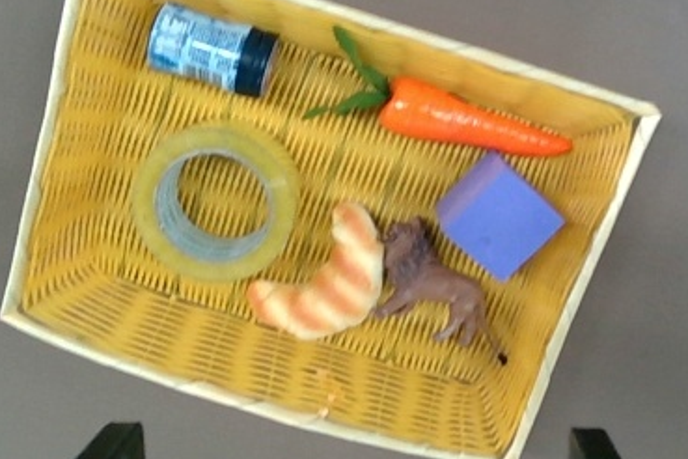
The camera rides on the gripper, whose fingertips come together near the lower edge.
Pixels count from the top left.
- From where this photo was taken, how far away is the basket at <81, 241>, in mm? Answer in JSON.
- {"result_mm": 544}
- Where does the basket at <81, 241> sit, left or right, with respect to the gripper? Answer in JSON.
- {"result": "left"}
